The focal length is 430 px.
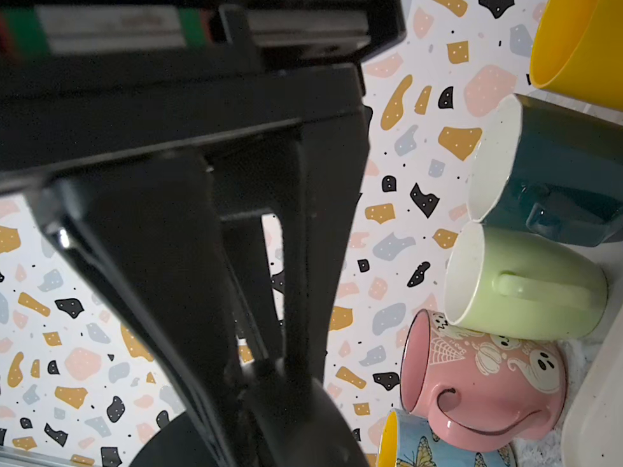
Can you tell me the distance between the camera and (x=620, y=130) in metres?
0.271

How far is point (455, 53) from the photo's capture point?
53.9 centimetres

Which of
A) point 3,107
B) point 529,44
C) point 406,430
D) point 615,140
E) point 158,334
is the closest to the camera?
point 3,107

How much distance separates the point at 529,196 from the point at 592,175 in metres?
0.041

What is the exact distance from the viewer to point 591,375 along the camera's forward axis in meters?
0.281

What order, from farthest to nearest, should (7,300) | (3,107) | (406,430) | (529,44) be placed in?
(7,300)
(529,44)
(406,430)
(3,107)

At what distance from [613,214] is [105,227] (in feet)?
0.964

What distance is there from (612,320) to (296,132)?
313mm

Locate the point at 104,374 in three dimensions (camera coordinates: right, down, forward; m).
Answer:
(-0.335, 0.218, 0.705)

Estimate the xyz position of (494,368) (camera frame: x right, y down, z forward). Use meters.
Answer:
(0.146, 0.101, 0.322)

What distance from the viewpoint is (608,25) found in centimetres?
23.3

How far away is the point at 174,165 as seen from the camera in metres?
0.072

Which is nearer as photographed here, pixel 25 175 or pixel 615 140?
pixel 25 175

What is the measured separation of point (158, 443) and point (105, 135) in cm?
9.4

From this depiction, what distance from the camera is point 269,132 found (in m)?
0.085

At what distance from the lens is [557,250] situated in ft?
1.015

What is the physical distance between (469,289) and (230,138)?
1.067 feet

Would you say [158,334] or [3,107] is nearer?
[3,107]

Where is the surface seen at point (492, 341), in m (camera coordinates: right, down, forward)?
(0.149, 0.084, 0.335)

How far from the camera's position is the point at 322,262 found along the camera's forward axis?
3.77 inches

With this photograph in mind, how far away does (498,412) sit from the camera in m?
0.320

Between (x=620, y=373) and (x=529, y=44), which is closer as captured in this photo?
(x=620, y=373)

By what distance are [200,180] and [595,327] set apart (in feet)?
1.118
